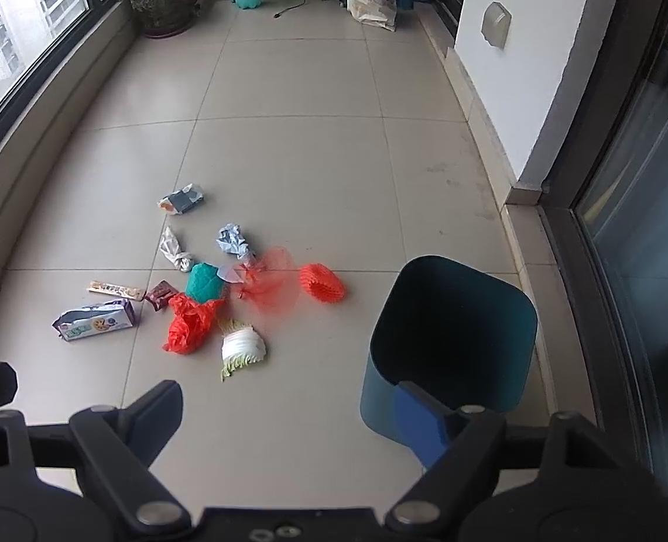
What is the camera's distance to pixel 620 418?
70.4 cm

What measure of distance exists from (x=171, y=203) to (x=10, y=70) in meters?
0.770

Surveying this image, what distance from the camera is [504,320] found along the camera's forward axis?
647 millimetres

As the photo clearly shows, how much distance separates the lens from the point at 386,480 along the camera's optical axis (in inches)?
28.33

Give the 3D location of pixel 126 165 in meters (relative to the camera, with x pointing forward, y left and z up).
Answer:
(1.154, 0.586, 0.308)

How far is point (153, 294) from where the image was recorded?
895 mm

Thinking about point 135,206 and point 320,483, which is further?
point 135,206

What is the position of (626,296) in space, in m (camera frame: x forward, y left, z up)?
(0.767, -0.595, -0.043)

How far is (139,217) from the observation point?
1.043m

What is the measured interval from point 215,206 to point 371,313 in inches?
18.48

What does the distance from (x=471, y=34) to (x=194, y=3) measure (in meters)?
1.227

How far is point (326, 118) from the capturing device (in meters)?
1.286

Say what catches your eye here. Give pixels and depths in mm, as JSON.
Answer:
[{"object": "bin", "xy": [451, 349], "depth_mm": 744}]

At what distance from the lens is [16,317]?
0.864 meters

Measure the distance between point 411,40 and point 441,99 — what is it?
0.445 meters

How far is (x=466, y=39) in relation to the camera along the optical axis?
1.287 metres

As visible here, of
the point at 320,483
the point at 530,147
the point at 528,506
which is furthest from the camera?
the point at 530,147

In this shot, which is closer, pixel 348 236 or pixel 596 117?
pixel 596 117
